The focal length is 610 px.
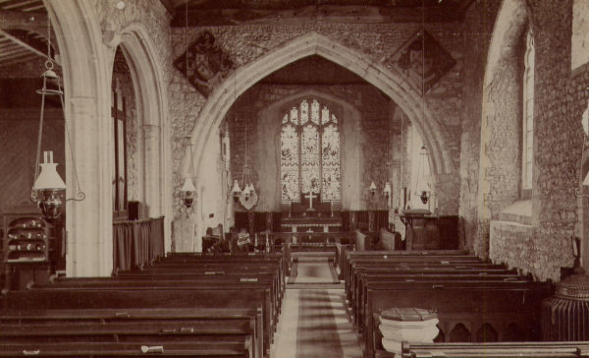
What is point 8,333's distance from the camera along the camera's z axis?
14.1ft

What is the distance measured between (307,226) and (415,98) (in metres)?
6.23

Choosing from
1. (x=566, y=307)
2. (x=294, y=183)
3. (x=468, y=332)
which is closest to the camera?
(x=566, y=307)

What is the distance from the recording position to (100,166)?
827 cm

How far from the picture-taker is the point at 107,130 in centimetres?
845

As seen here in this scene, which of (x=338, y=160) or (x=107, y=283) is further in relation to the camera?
(x=338, y=160)

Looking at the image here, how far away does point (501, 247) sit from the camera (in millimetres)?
10211

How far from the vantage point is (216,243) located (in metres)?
13.5

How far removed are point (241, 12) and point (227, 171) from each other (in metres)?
7.42

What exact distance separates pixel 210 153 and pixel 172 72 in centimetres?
375

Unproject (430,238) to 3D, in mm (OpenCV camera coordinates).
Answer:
(2728, 1191, 12266)

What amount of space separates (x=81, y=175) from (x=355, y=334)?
415 centimetres

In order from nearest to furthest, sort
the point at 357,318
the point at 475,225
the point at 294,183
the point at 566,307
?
the point at 566,307
the point at 357,318
the point at 475,225
the point at 294,183

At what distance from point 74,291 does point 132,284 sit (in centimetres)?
82

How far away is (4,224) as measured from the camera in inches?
414

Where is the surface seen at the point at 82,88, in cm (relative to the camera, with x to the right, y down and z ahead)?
(-281, -121, 812)

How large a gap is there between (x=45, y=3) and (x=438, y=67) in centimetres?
819

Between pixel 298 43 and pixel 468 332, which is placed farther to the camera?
pixel 298 43

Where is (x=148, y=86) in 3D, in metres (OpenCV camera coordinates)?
(-2.82, -1.79, 11.82)

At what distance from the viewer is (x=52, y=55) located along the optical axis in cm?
1191

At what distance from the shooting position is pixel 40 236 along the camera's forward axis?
10.4m

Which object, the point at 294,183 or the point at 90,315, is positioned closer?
the point at 90,315

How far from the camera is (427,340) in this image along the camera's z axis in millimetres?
4547
